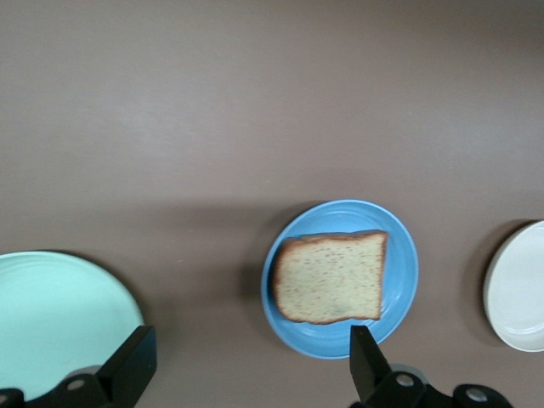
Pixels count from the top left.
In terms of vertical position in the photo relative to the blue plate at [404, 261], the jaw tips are further down.
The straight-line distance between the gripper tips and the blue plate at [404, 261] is 30.8 cm.
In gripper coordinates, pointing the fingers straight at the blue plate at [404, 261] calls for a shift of 17.4 cm right and 2.8 cm down.
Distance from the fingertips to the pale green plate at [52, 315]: 29.0 cm.
